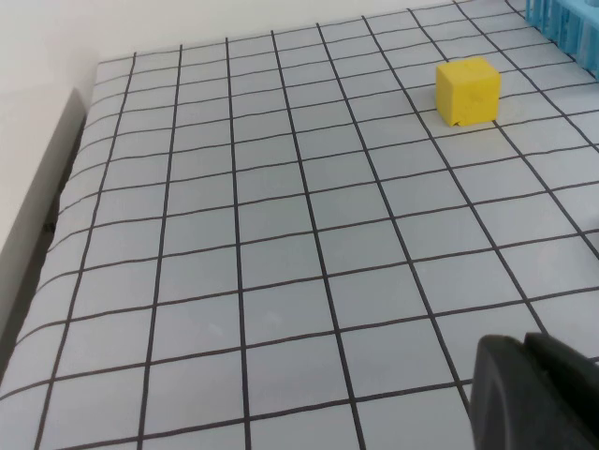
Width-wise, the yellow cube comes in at 4.8 cm.
